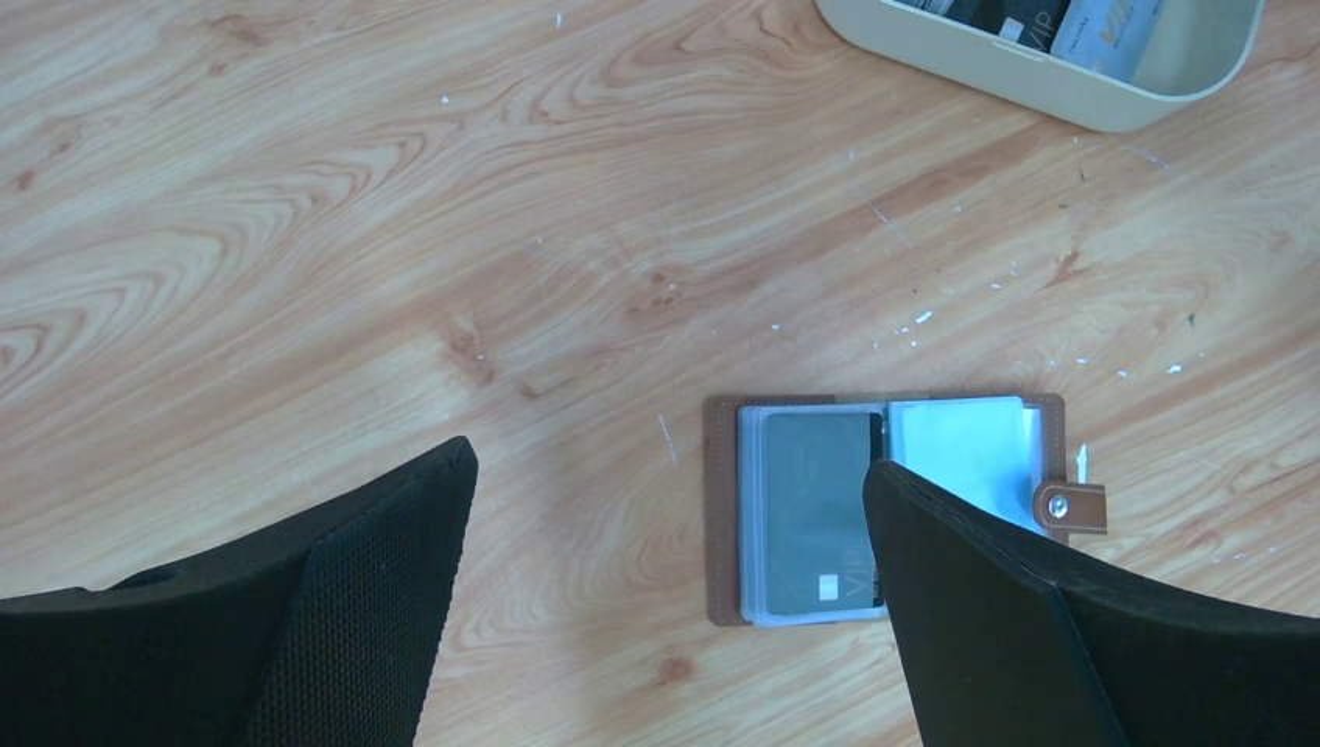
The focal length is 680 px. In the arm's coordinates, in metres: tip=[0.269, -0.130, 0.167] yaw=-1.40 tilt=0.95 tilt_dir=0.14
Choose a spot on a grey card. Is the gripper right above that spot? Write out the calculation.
Grey card: pixel (810, 498)
Where the gripper would land: (659, 448)
Gap right in the image ≈ 0.064 m
Gap up in the image ≈ -0.020 m
Image right, in the arm's axes = (cos(yaw), sin(yaw)) = (cos(-1.40), sin(-1.40)) = (0.170, -0.985)
Image up, in the arm's axes = (-sin(yaw), cos(yaw)) = (0.985, 0.170)
Move = gap right × image right + gap up × image up = 0.064 × (0.170, -0.985) + (-0.020) × (0.985, 0.170) = (-0.009, -0.066) m
New position = tip + move = (0.269, -0.130) + (-0.009, -0.066) = (0.260, -0.196) m
Length of the move = √((-0.009)² + (-0.066)²) = 0.067 m
Lined up (within 0.02 m)? 0.067 ≥ 0.02, so no
